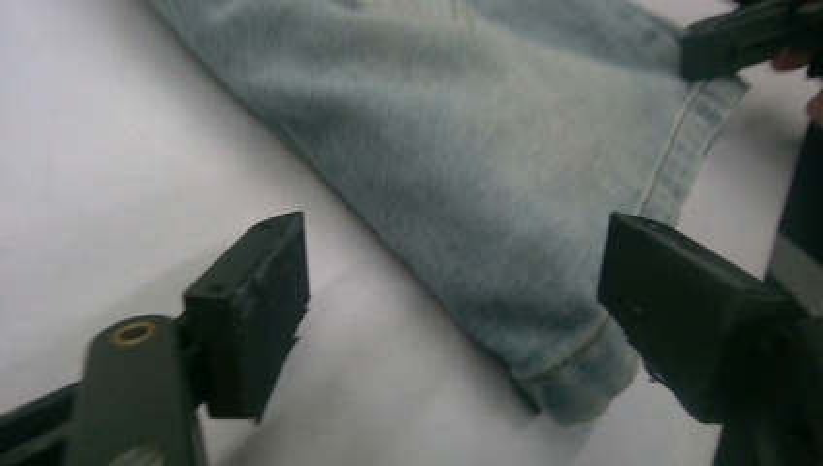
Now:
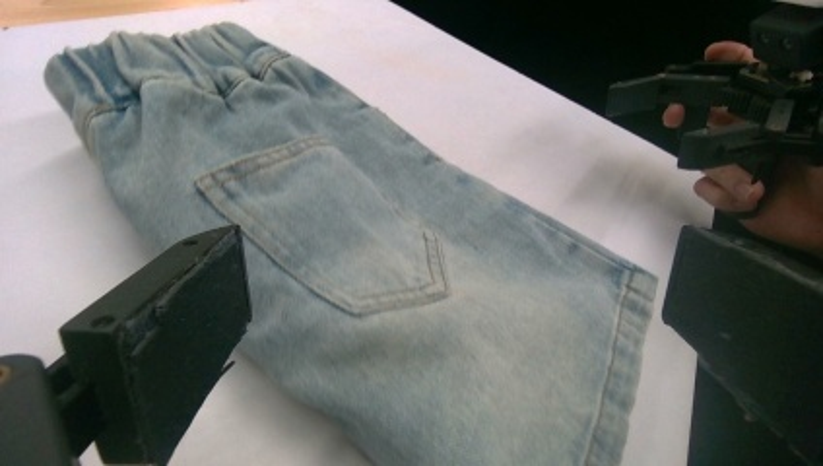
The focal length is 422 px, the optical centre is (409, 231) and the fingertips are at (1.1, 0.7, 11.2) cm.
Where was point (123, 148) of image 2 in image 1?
out of view
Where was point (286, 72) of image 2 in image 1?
out of view
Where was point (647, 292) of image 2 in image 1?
[724, 98]
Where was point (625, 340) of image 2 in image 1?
[685, 138]
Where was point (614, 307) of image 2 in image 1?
[679, 105]
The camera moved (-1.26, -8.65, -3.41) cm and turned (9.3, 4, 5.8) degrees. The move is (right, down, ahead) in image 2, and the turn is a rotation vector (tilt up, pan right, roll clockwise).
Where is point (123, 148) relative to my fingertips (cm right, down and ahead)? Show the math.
Same point in image 1: out of view, so can't triangulate
Depth by eye ≈ 19.9 cm
Right of the camera ≈ -13.7 cm
Down from the camera ≈ -4.0 cm
Offset = (right, down, depth) − fingertips = (-13.7, -4.0, 19.9) − (1.1, 0.7, 11.2) = (-14.8, -4.7, 8.7) cm
Would closing now pinch that exact spot? no
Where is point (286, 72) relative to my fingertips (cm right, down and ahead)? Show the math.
Same point in image 1: out of view, so can't triangulate
Depth by eye ≈ 26.3 cm
Right of the camera = (x − centre x) × depth ÷ focal length = (286 − 409) × 26.3 ÷ 422 = -7.7 cm
Down from the camera = (y − centre y) × depth ÷ focal length = (72 − 231) × 26.3 ÷ 422 = -9.9 cm
Offset = (right, down, depth) − fingertips = (-7.7, -9.9, 26.3) − (1.1, 0.7, 11.2) = (-8.8, -10.6, 15.1) cm
Would closing now pinch that exact spot? no
